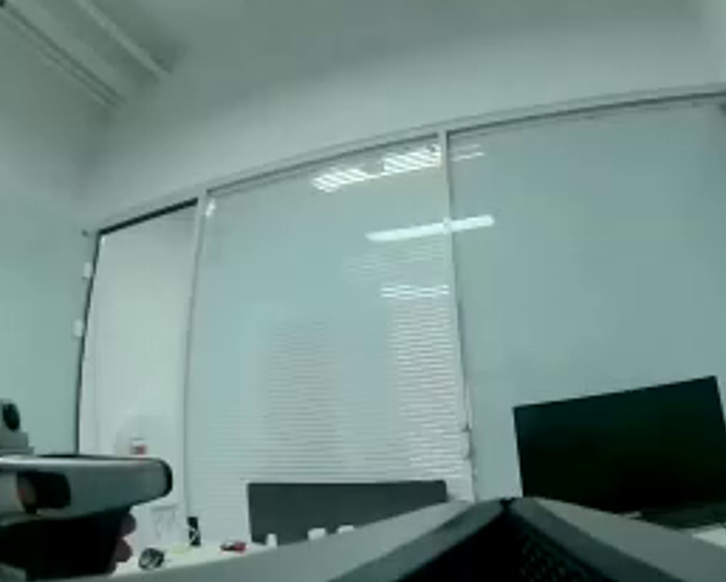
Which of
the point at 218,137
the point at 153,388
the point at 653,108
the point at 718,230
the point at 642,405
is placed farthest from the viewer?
the point at 218,137

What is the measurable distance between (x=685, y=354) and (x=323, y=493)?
135.9 centimetres

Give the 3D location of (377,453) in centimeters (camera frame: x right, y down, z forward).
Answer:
(3.0, 57.5, 149.7)

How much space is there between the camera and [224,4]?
2653 millimetres

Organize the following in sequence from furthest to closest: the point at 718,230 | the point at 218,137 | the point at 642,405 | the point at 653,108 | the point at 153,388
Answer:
1. the point at 218,137
2. the point at 153,388
3. the point at 653,108
4. the point at 718,230
5. the point at 642,405

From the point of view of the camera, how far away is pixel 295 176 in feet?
6.682

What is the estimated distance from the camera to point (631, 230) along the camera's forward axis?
4.199 feet

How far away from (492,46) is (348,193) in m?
0.949

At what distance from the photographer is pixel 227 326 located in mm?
1972

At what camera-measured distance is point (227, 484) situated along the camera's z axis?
1765 mm

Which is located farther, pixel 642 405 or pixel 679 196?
pixel 679 196

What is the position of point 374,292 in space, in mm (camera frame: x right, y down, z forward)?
(41, 5, 1673)

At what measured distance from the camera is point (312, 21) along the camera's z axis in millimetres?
2368

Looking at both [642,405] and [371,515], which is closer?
[642,405]

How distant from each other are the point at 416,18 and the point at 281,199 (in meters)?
1.144

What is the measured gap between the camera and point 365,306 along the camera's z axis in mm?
1673

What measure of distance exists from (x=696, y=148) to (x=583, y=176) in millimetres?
476

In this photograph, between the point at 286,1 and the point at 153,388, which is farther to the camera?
the point at 286,1

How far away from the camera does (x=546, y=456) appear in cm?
109.2

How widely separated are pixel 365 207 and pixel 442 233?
367mm

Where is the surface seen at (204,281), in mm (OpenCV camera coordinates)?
(-753, -47, 2115)

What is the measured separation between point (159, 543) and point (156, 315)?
1.075 metres

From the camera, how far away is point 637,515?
35.65 inches
